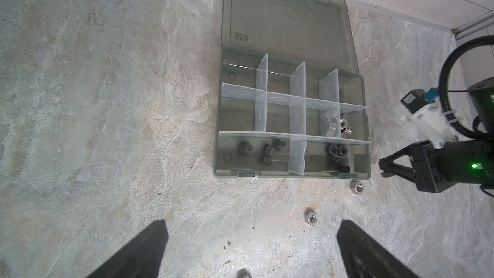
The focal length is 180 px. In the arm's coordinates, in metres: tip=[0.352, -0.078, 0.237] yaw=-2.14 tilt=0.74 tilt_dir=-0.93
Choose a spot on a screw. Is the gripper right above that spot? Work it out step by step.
Screw: pixel (264, 160)
Where the gripper would land: (208, 187)
Offset right in the picture ≈ 0.092 m
Offset up in the picture ≈ 0.040 m
Picture right, in the arm's axes = (cos(yaw), sin(yaw)) = (cos(-2.14), sin(-2.14)) = (-0.539, -0.842)
Picture up, in the arm's axes = (-sin(yaw), cos(yaw)) = (0.842, -0.539)
Move = offset right × picture right + offset up × picture up = 0.092 × (-0.539, -0.842) + 0.040 × (0.842, -0.539) = (-0.016, -0.099) m
New position = tip + move = (0.352, -0.078) + (-0.016, -0.099) = (0.336, -0.177) m
Distance to move = √((-0.016)² + (-0.099)²) = 0.100 m
Lined up (within 0.02 m)? 0.100 ≥ 0.02, so no
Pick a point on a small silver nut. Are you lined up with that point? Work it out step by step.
Small silver nut: pixel (357, 187)
Where the gripper would land: (208, 187)
Offset right in the picture ≈ 0.312 m
Offset up in the picture ≈ -0.012 m
Picture right, in the arm's axes = (cos(yaw), sin(yaw)) = (cos(-2.14), sin(-2.14)) = (-0.539, -0.842)
Picture up, in the arm's axes = (-sin(yaw), cos(yaw)) = (0.842, -0.539)
Move = offset right × picture right + offset up × picture up = 0.312 × (-0.539, -0.842) + (-0.012) × (0.842, -0.539) = (-0.178, -0.256) m
New position = tip + move = (0.352, -0.078) + (-0.178, -0.256) = (0.174, -0.334) m
Distance to move = √((-0.178)² + (-0.256)²) = 0.312 m
Lined up (within 0.02 m)? 0.312 ≥ 0.02, so no
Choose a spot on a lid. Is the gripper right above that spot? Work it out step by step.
Lid: pixel (284, 20)
Where the gripper would land: (208, 187)
Offset right in the picture ≈ 0.149 m
Offset up in the picture ≈ 0.326 m
Picture right, in the arm's axes = (cos(yaw), sin(yaw)) = (cos(-2.14), sin(-2.14)) = (-0.539, -0.842)
Picture up, in the arm's axes = (-sin(yaw), cos(yaw)) = (0.842, -0.539)
Move = offset right × picture right + offset up × picture up = 0.149 × (-0.539, -0.842) + 0.326 × (0.842, -0.539) = (0.194, -0.301) m
New position = tip + move = (0.352, -0.078) + (0.194, -0.301) = (0.546, -0.379) m
Distance to move = √(0.194² + (-0.301)²) = 0.358 m
Lined up (within 0.02 m)? 0.358 ≥ 0.02, so no
